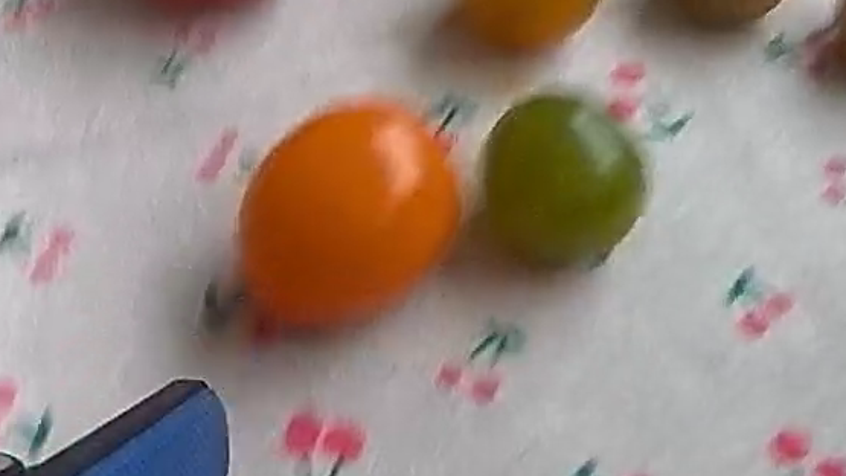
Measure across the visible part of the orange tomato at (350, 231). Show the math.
Actual span ≈ 3.0 cm
Edges: (270, 148), (409, 293)
Span in the image = √((409 - 270)² + (293 - 148)²) = 201 px
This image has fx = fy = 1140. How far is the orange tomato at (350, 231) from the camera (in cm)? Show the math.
Depth = focal length · actual span / span in the image = 1140 · 3.0 / 201 = 17.0 cm
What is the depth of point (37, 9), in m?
0.208
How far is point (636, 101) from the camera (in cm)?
21.6
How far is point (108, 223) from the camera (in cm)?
18.1
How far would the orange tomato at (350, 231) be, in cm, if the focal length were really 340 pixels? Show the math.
Depth = focal length · actual span / span in the image = 340 · 3.0 / 201 = 5.1 cm
